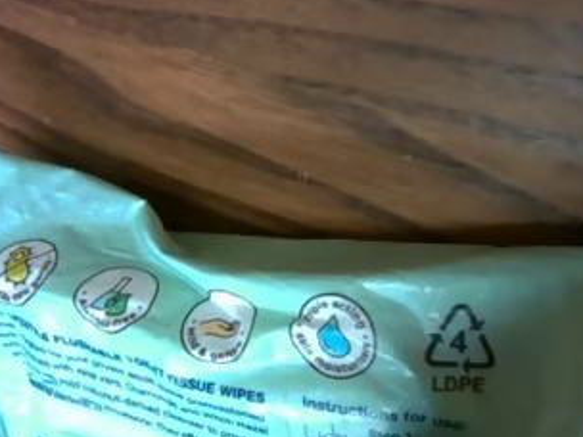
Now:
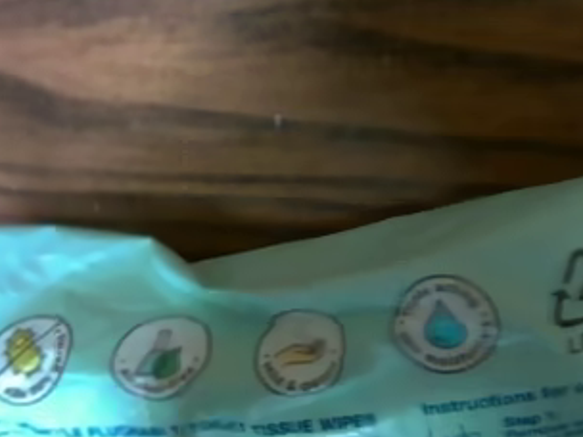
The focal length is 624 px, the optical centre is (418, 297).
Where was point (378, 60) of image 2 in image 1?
[400, 157]
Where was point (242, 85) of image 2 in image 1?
[280, 139]
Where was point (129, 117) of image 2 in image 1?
[178, 133]
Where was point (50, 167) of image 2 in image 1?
[104, 151]
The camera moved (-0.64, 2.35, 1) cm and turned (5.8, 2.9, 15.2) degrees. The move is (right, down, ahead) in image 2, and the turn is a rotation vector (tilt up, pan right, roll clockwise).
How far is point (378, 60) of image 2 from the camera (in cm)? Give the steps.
Same point in image 1: (400, 157)
Lens distortion: small
Without the rotation = (400, 157) rotated by (-5.8, -2.9, -15.2) degrees = (342, 235)
Shift in y = 235 - 60 = 175 px
Pixels from centre = 235 - 297 = -62 px
Depth = (focal length * move down - pixels from centre * move ahead) / shift = (624 * 2.35 - (-62) * 1) / 175 = (1466.4 - (-62)) / 175 = 1528.4 / 175 = 8.7 cm
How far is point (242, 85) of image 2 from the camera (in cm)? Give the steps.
Same point in image 1: (280, 139)
Lens distortion: small
Without the rotation = (280, 139) rotated by (-5.8, -2.9, -15.2) degrees = (221, 248)
Shift in y = 248 - 85 = 163 px
Pixels from centre = 248 - 297 = -49 px
Depth = (focal length * move down - pixels from centre * move ahead) / shift = (624 * 2.35 - (-49) * 1) / 163 = (1466.4 - (-49)) / 163 = 1515.4 / 163 = 9.3 cm
